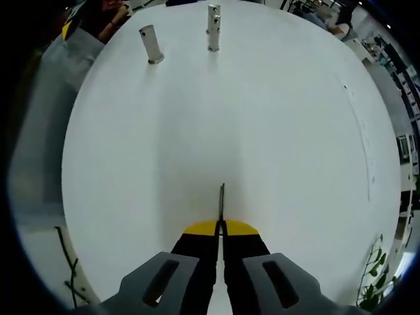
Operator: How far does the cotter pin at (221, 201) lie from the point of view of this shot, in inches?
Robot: Around 5 in.
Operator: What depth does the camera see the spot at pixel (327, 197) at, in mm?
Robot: Around 139 mm.
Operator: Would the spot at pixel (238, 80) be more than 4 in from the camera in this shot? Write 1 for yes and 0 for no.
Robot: 1
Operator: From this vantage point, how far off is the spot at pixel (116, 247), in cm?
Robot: Around 11 cm.
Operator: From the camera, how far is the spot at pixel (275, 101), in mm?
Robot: Around 157 mm.
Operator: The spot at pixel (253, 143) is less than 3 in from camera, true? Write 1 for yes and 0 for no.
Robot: 0
